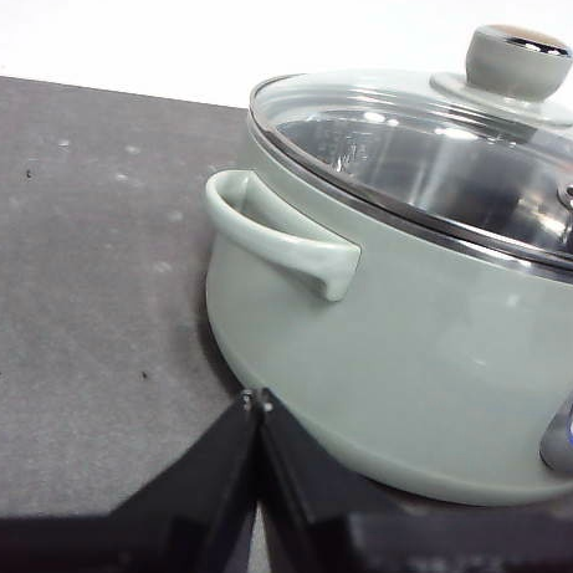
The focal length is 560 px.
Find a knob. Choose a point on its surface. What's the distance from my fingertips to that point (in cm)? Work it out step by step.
Where the fingertips would meet: at (256, 406), depth ~ 13.3 cm
Knob: at (516, 62), depth ~ 25.3 cm
Ahead = object depth - fingertip depth = 25.3 - 13.3 = 12.0 cm
Right of the fingertips ~ 11.6 cm
Down from the fingertips ~ -13.0 cm
Distance = sqrt(ahead**2 + right**2 + down**2) = sqrt(12.0**2 + 11.6**2 + (-13.0)**2) = 21.2 cm
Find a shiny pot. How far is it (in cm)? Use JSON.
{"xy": [428, 266], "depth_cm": 20.3}
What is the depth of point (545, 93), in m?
0.27
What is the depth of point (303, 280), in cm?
23.6
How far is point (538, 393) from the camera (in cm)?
21.9
